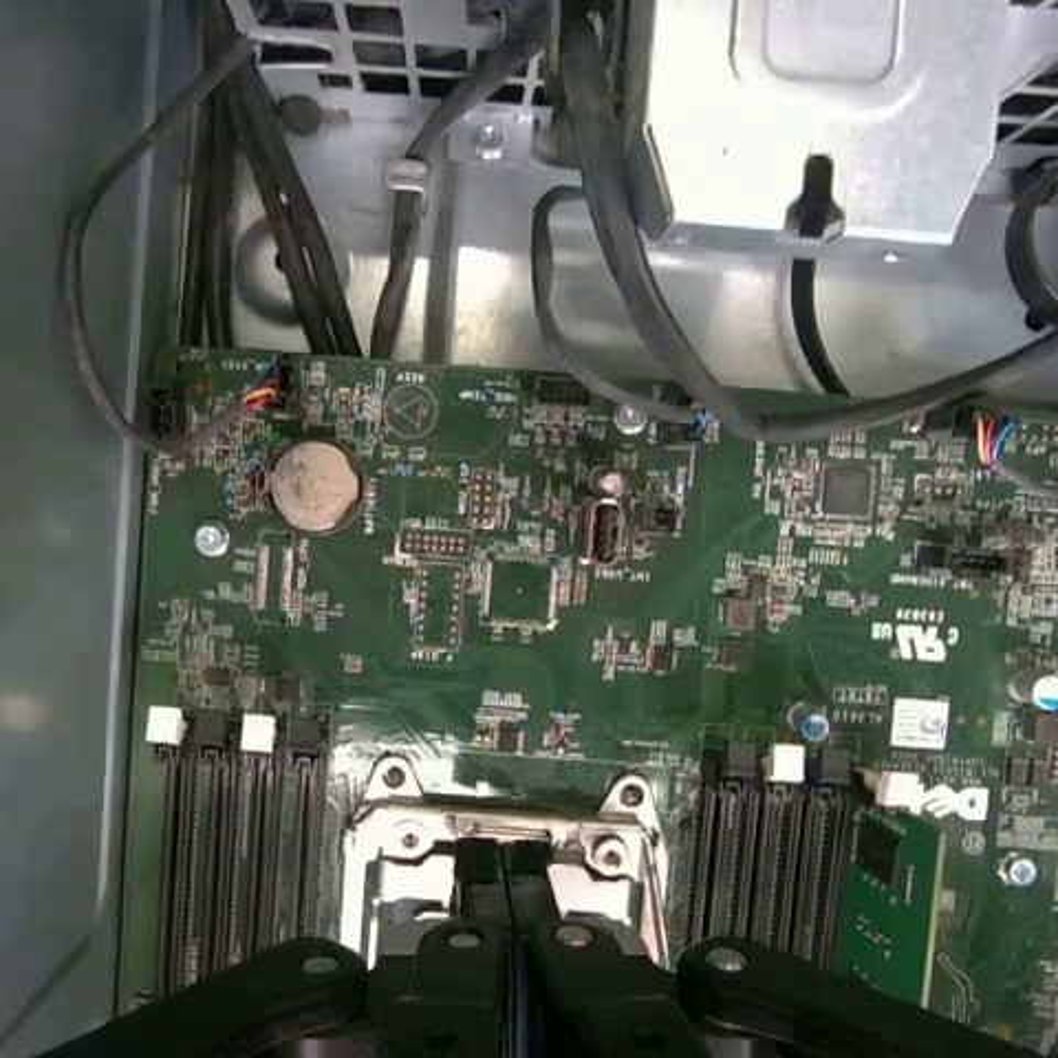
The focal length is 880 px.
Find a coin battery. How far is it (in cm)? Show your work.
Location: (311, 479)
Edges: (314, 441), (314, 532)
Size in pixels = 532 - 441 = 91 px
Actual size ≈ 2.0 cm
Distance from the camera = focal length * actual size / size in pixels = 880 * 2.0 / 91 = 19.3 cm
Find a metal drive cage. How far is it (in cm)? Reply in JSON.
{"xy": [832, 109], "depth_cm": 11.8}
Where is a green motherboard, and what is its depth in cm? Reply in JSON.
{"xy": [638, 638], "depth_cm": 20.4}
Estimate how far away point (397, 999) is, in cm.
9.6
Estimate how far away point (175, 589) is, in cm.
20.4
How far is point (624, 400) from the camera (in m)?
0.197
